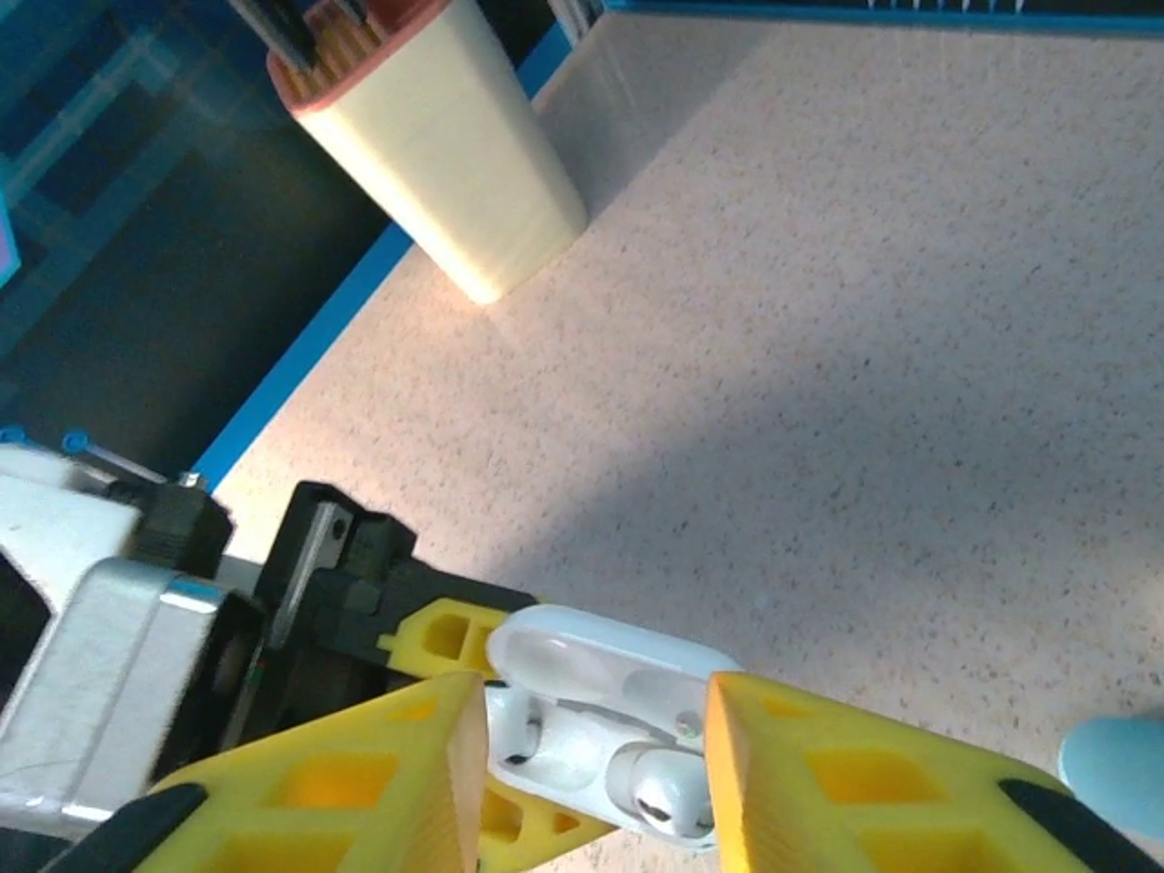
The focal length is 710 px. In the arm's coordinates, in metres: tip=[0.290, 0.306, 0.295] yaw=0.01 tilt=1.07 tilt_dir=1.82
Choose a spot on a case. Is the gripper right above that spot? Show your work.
Case: at (610, 682)
Where the gripper would land: (853, 831)
Offset right in the picture ≈ -0.019 m
Offset up in the picture ≈ 0.016 m
Picture right, in the arm's axes = (cos(yaw), sin(yaw)) = (cos(0.01), sin(0.01)) = (1.000, 0.010)
Picture up, in the arm's axes = (-sin(yaw), cos(yaw)) = (-0.010, 1.000)
Move = offset right × picture right + offset up × picture up = -0.019 × (1.000, 0.010) + 0.016 × (-0.010, 1.000) = (-0.019, 0.016) m
Target = tip + move = (0.290, 0.306) + (-0.019, 0.016) = (0.271, 0.322) m
Distance to move = √((-0.019)² + 0.016²) = 0.025 m
Lined up (within 0.02 m)? 0.025 ≥ 0.02, so no
